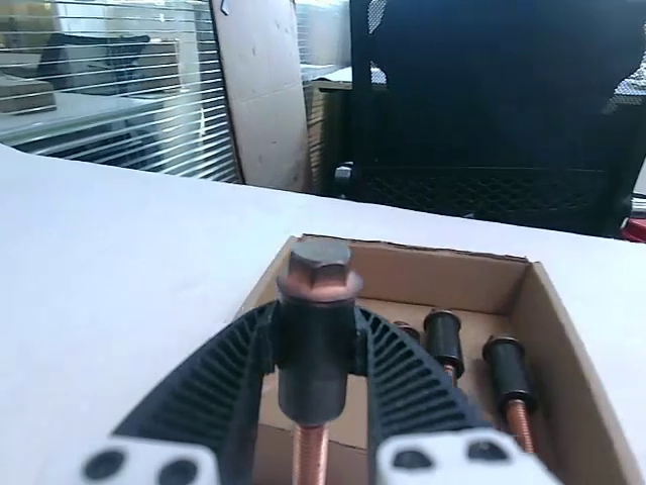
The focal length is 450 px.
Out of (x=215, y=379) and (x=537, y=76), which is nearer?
(x=215, y=379)

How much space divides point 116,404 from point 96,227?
0.208m

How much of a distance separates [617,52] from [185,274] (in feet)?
2.005

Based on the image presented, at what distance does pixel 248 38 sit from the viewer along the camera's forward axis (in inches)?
39.52

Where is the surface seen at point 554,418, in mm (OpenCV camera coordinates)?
(98, 78, 202)

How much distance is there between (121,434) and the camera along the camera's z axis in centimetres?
7.7

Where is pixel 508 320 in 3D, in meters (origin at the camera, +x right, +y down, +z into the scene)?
(0.110, 0.049, 0.285)

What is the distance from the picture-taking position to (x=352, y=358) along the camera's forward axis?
11.9 cm

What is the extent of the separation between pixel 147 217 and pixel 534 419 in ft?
1.090

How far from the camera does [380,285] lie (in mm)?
298

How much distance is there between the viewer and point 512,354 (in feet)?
0.761

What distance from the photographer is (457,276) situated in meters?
0.285

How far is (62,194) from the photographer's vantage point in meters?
0.443

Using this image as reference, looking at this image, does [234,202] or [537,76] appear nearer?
[234,202]

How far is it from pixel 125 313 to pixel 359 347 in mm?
207

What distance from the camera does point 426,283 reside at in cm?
29.1

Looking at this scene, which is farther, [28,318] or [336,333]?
[28,318]

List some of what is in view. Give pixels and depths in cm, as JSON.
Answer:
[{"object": "copper bolt", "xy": [320, 267], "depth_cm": 10.5}, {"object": "black sleeve", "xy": [315, 349], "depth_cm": 11.2}]
